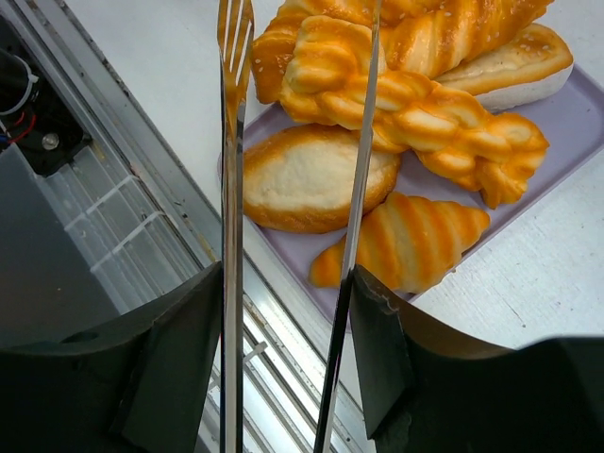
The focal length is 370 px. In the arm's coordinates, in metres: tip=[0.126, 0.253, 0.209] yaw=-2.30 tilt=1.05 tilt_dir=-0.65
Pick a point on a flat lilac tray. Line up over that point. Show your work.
Flat lilac tray: pixel (566, 113)
Spot straight below the gripper: (321, 282)
Error right in the picture: about 0.216 m
Error up in the picture: about 0.149 m
Picture right, in the arm's axes = (cos(yaw), sin(yaw)) = (cos(-2.30), sin(-2.30)) = (-0.666, -0.746)
Picture up, in the arm's axes = (-sin(yaw), cos(yaw)) = (0.746, -0.666)
Move = error right * picture right + error up * picture up = 0.216 * (-0.666, -0.746) + 0.149 * (0.746, -0.666) = (-0.033, -0.260) m
Target = tip + move = (0.126, 0.253) + (-0.033, -0.260) = (0.093, -0.007) m
Length of the move = sqrt((-0.033)^2 + (-0.260)^2) = 0.262 m
Lined up before the move (within 0.02 m)? 0.262 >= 0.02, so no
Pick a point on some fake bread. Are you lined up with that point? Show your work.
Fake bread: pixel (405, 104)
Spot straight below the gripper: (321, 282)
Error right in the picture: about 0.065 m
Error up in the picture: about 0.125 m
Picture right, in the arm's axes = (cos(yaw), sin(yaw)) = (cos(-2.30), sin(-2.30)) = (-0.666, -0.746)
Picture up, in the arm's axes = (-sin(yaw), cos(yaw)) = (0.746, -0.666)
Move = error right * picture right + error up * picture up = 0.065 * (-0.666, -0.746) + 0.125 * (0.746, -0.666) = (0.050, -0.132) m
Target = tip + move = (0.126, 0.253) + (0.050, -0.132) = (0.176, 0.121) m
Length of the move = sqrt(0.050^2 + (-0.132)^2) = 0.141 m
Lined up (within 0.02 m)? 0.141 >= 0.02, so no
